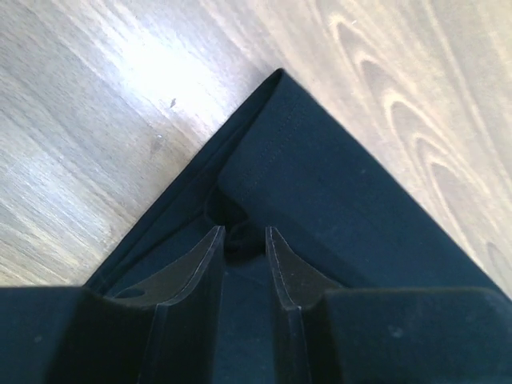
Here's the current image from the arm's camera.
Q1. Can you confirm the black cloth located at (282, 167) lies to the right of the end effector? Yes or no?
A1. yes

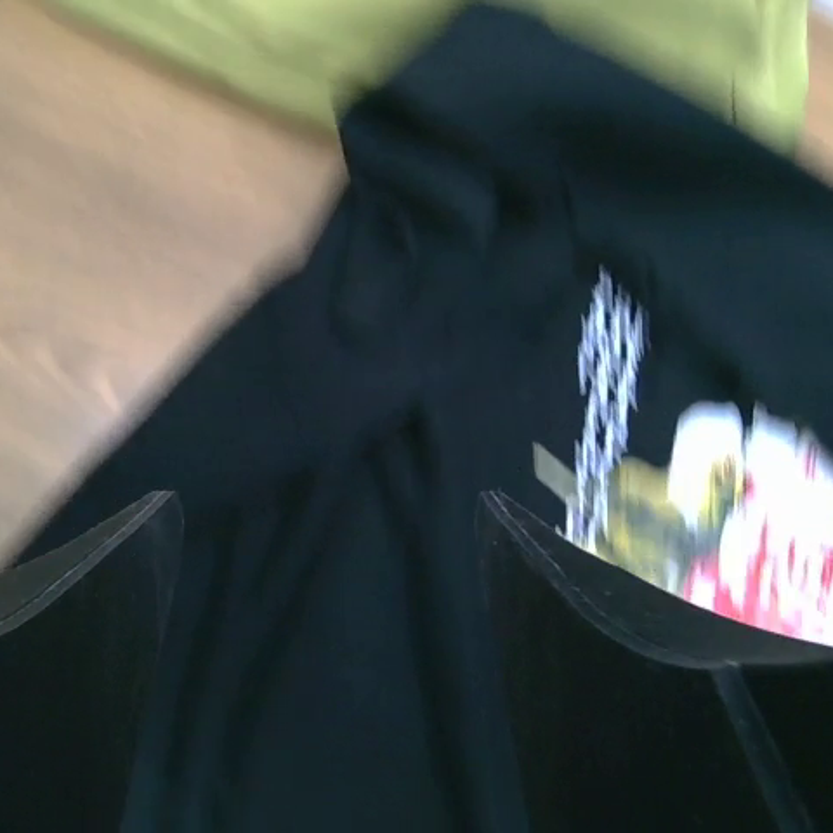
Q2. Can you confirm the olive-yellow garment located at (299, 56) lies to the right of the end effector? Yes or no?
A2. no

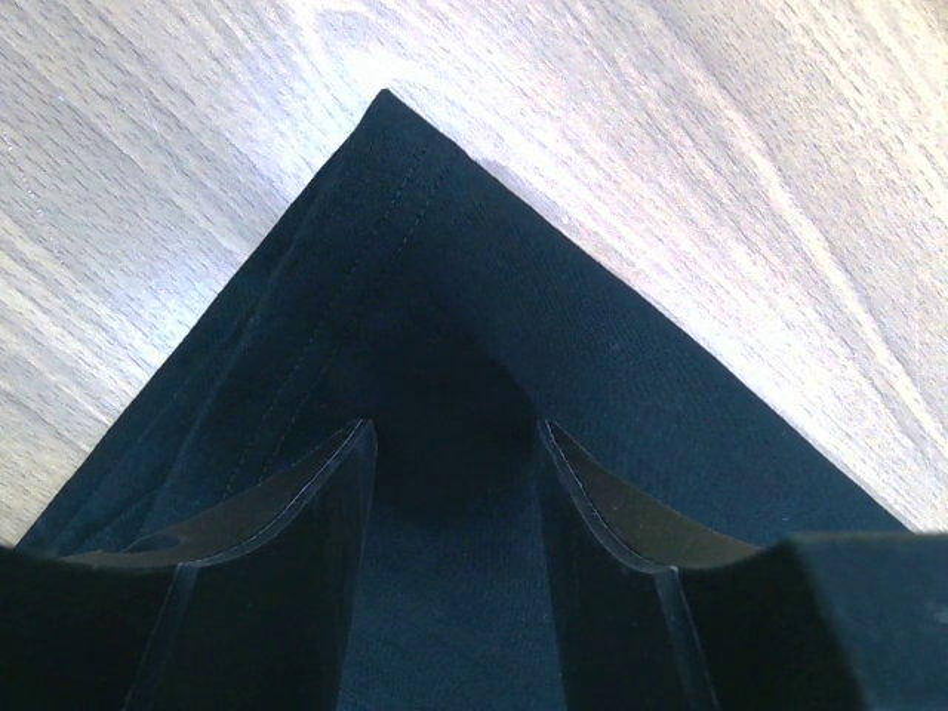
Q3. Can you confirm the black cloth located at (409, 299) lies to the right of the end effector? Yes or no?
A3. no

